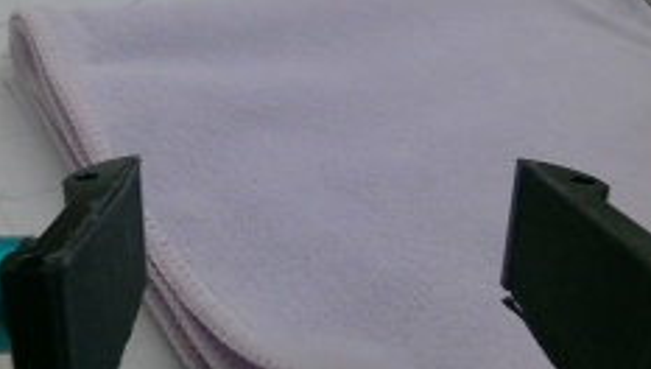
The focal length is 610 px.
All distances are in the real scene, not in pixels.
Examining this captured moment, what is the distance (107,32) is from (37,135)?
47 mm

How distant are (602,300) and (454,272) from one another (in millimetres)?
105

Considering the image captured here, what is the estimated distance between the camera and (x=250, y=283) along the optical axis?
15.8 cm

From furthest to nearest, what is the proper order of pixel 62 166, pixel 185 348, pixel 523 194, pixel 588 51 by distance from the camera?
pixel 588 51
pixel 62 166
pixel 185 348
pixel 523 194

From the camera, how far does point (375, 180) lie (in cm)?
20.4

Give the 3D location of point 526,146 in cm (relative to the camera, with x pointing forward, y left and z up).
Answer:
(25.4, -8.1, 1.6)

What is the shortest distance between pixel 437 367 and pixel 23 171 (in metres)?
0.122

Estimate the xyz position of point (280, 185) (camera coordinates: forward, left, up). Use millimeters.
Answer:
(186, 14, 0)

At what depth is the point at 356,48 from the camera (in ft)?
0.840

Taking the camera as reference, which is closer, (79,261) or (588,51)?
(79,261)

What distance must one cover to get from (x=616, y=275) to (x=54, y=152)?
0.149 metres

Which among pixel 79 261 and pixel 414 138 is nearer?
pixel 79 261

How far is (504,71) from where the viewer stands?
291 mm

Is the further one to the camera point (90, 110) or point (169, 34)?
point (169, 34)

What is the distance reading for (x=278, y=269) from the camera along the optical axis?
0.539 ft

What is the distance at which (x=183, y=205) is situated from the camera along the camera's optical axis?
16.8 centimetres

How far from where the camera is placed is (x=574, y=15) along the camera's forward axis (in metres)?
0.363

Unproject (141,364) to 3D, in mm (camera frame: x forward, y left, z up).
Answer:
(136, 42, -41)

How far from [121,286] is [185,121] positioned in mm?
115

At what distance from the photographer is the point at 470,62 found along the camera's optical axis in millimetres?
284

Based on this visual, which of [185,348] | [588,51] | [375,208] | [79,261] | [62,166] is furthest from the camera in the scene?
[588,51]

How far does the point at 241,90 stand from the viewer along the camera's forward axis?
0.209 meters

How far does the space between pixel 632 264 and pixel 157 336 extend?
10.4 centimetres
